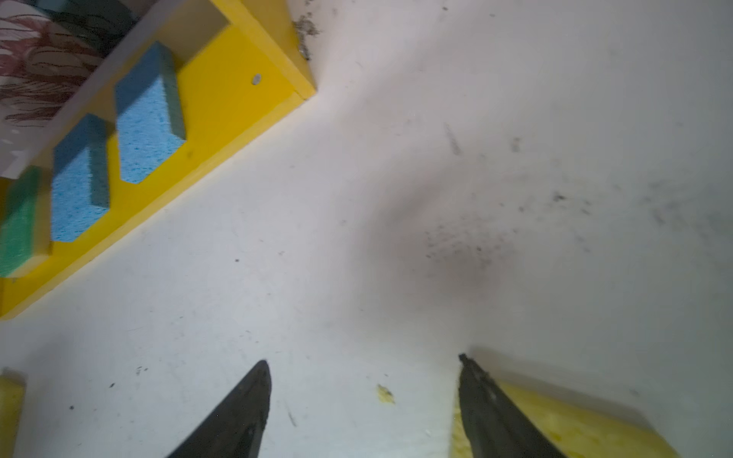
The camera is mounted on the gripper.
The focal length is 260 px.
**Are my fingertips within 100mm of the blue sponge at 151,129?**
no

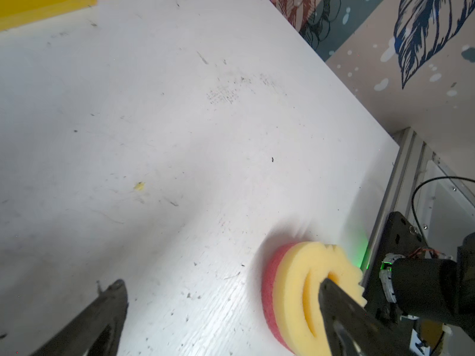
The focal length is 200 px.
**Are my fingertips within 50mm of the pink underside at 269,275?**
no

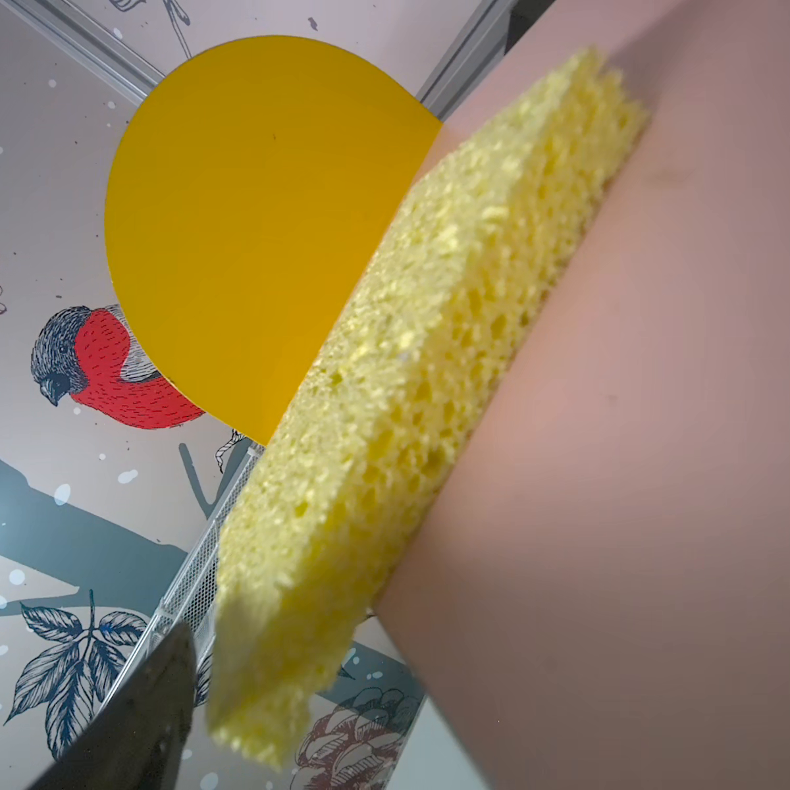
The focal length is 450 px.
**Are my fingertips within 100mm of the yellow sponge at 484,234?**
yes

